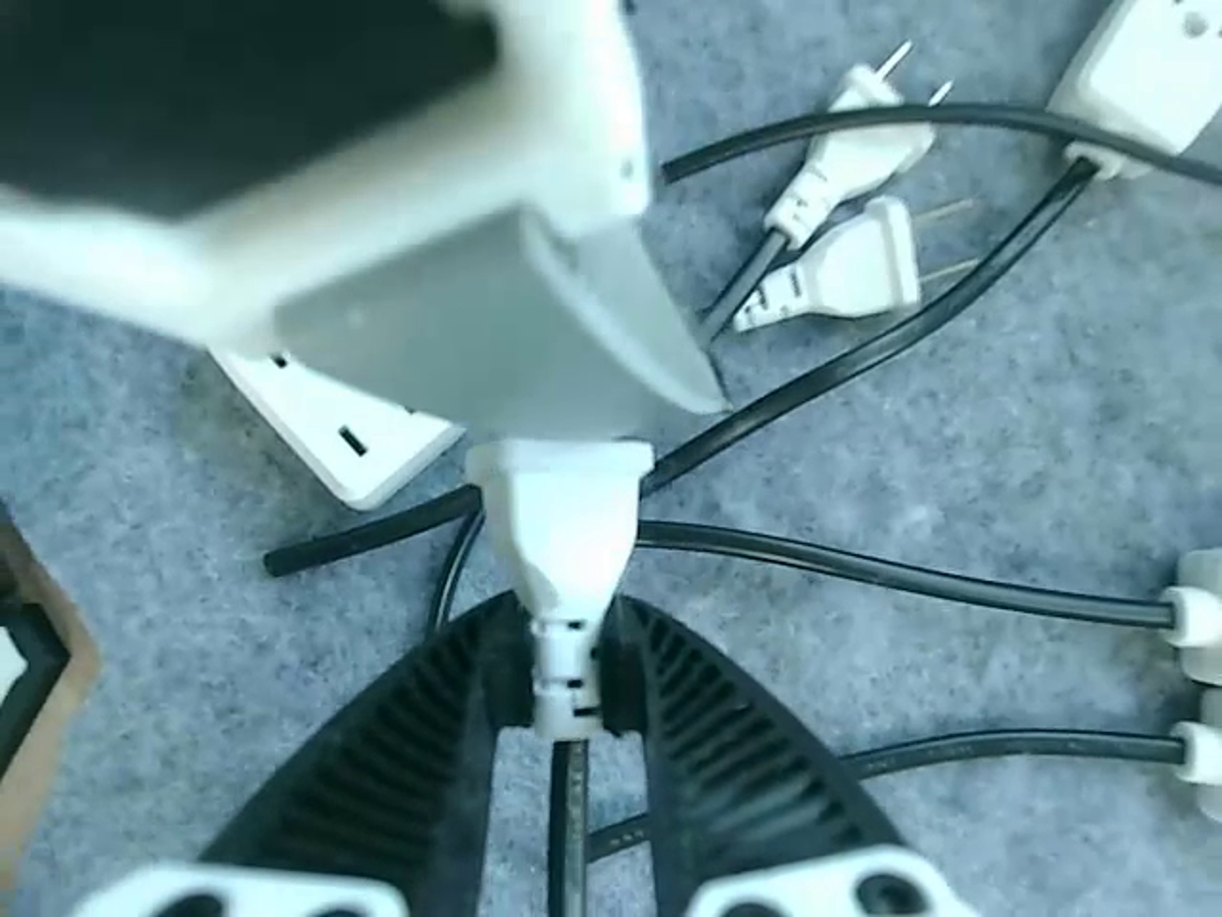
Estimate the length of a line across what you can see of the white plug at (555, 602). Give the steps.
Actual size ≈ 4.0 cm
Endpoints: (553, 740), (558, 444)
Size in pixels = √((558 - 553)² + (740 - 444)²) = 296 px
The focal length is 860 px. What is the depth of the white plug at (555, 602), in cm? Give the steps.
Distance from the camera = focal length · actual size / size in pixels = 860 · 4.0 / 296 = 11.6 cm
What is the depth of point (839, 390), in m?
0.185
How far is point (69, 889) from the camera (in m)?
0.160
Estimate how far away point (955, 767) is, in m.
0.177
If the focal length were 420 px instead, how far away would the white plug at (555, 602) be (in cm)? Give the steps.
Distance from the camera = focal length · actual size / size in pixels = 420 · 4.0 / 296 = 5.7 cm
